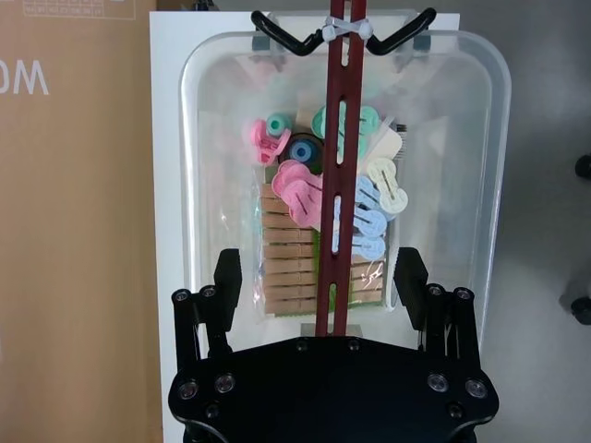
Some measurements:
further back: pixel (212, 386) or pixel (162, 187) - pixel (162, 187)
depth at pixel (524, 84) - 875 millimetres
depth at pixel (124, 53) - 401 millimetres
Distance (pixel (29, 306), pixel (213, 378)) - 485 millimetres
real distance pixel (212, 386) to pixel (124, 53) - 412 millimetres
